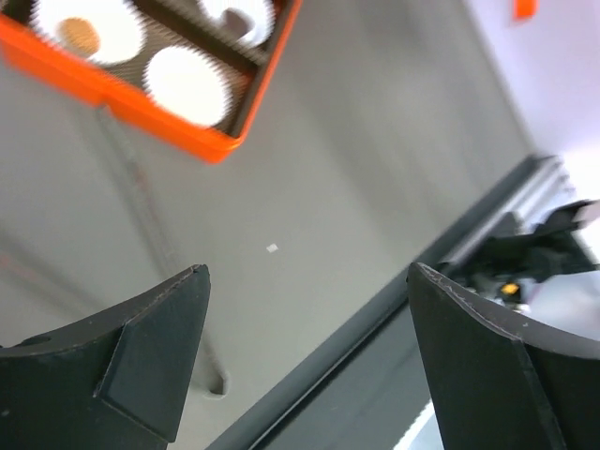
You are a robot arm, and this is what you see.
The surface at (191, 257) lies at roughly 34.6 centimeters from the camera.
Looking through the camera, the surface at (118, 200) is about 32.1 centimeters away.
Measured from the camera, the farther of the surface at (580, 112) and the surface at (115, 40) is the surface at (580, 112).
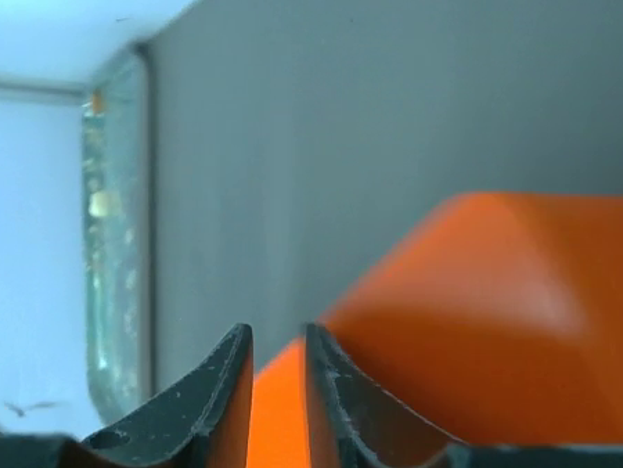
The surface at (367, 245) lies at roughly 23.9 centimeters from the camera.
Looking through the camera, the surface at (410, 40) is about 21.4 centimeters away.
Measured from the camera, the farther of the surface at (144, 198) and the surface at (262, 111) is the surface at (144, 198).
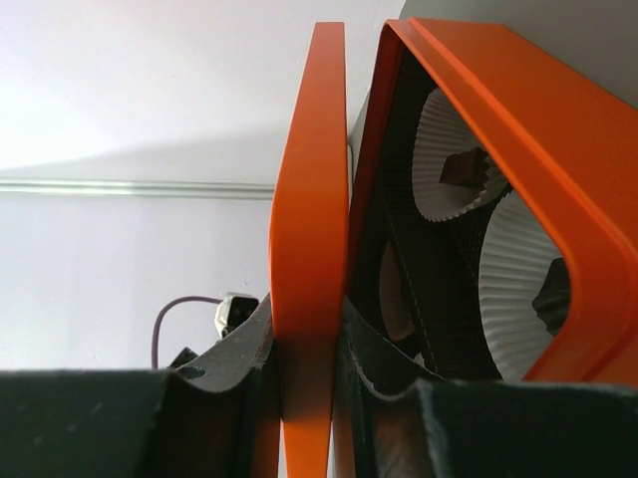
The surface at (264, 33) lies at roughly 41.0 centimeters from the camera.
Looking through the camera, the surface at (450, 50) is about 15.6 centimeters away.
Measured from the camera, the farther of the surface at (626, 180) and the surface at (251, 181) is the surface at (251, 181).
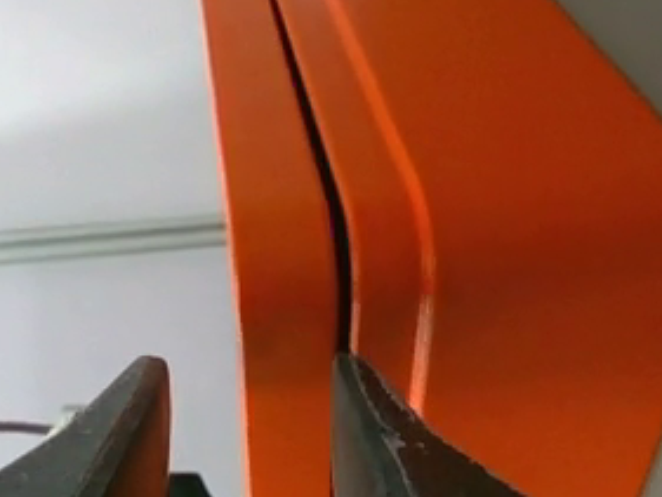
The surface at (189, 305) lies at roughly 101.0 centimeters from the camera.
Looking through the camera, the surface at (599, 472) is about 18.3 centimeters away.
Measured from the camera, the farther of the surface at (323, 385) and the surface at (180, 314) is the surface at (180, 314).
